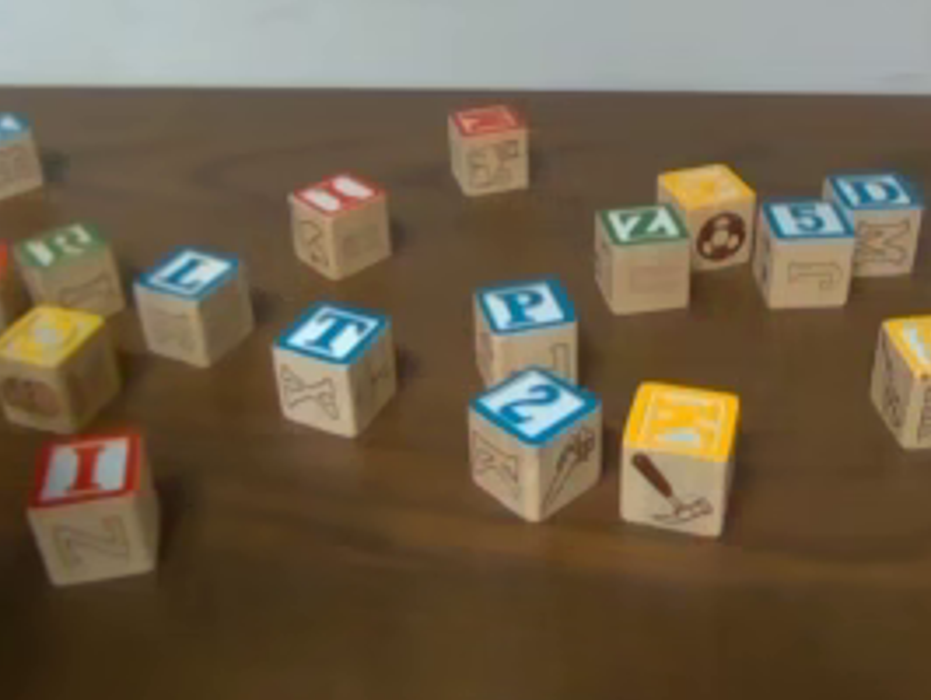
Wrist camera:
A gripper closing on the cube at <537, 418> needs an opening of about 3.9 cm.
